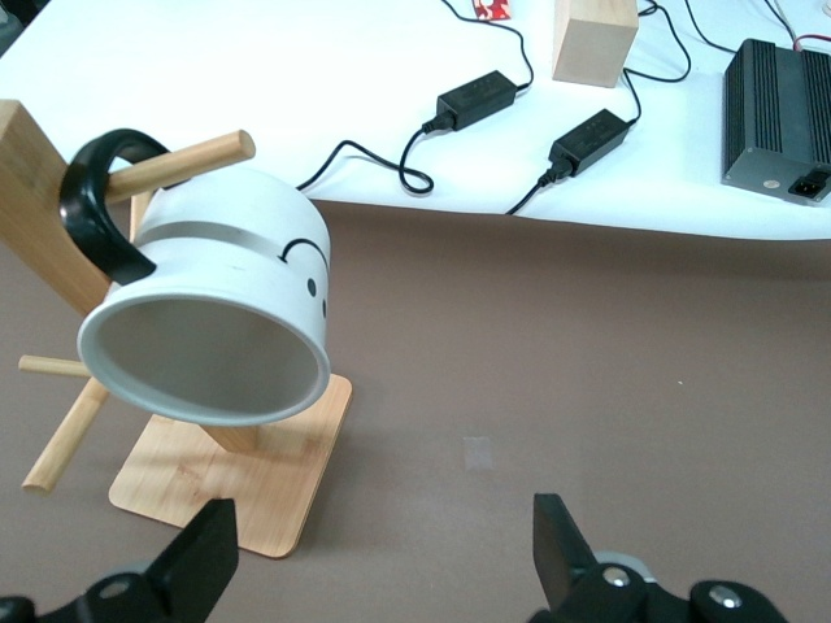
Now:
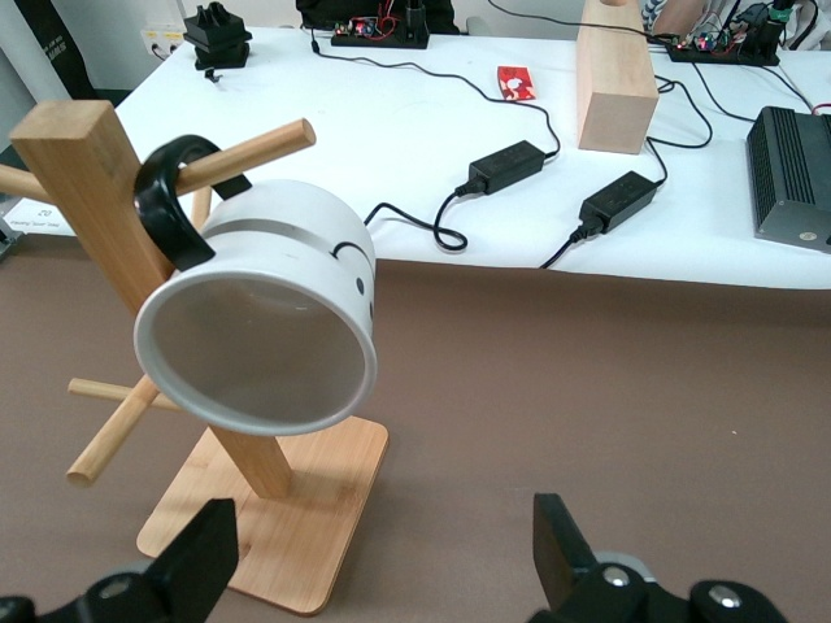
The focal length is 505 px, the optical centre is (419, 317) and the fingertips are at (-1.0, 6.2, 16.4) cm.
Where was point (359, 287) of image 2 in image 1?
[310, 289]
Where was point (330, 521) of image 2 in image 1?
[297, 472]
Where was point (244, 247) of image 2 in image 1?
[187, 259]
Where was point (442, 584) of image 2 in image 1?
[403, 527]
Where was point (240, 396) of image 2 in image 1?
[197, 391]
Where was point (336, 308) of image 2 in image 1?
[286, 323]
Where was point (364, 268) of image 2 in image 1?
[316, 264]
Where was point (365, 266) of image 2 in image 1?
[318, 261]
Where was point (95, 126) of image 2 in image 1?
[5, 135]
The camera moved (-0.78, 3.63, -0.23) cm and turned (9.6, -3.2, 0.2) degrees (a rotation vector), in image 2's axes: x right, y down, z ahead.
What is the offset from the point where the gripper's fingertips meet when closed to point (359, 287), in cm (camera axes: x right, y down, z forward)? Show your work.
Match in image 1: (310, 289)
Lens distortion: small
Without the rotation = (310, 289) rotated by (-9.6, 3.2, -0.2) degrees = (339, 374)
Shift in y = 374 - 287 = 87 px
Pixels from centre = 374 - 317 = 57 px
Depth = (focal length * move down - pixels from centre * move ahead) / shift = (505 * 3.63 - 57 * (-0.23)) / 87 = (1833.15 - (-13.11)) / 87 = 1846.26 / 87 = 21.2 cm
Right of the camera = (x - centre x) * depth / focal length = (359 - 419) * 21.2 / 505 = -2.5 cm
Down from the camera = (y - centre y) * depth / focal length = (287 - 317) * 21.2 / 505 = -1.3 cm
From the fingertips = (right, down, depth) - fingertips = (-2.5, -1.3, 21.2) - (-1.0, 6.2, 16.4) = (-1.5, -7.5, 4.8) cm
If I closed now, would that point be between the fingertips? no
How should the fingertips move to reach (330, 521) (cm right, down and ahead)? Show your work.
Match in image 1: (297, 472)
Lens distortion: small
Without the rotation = (297, 472) rotated by (-9.6, 3.2, -0.2) degrees = (320, 568)
Shift in y = 568 - 521 = 47 px
Pixels from centre = 568 - 317 = 251 px
Depth = (focal length * move down - pixels from centre * move ahead) / shift = (505 * 3.63 - 251 * (-0.23)) / 47 = (1833.15 - (-57.73)) / 47 = 1890.88 / 47 = 40.2 cm
Right of the camera ~ -7.2 cm
Down from the camera ~ 16.4 cm
From the fingertips = (right, down, depth) - fingertips = (-7.2, 16.4, 40.2) - (-1.0, 6.2, 16.4) = (-6.2, 10.2, 23.8) cm
If I closed now, would that point be between the fingertips? no
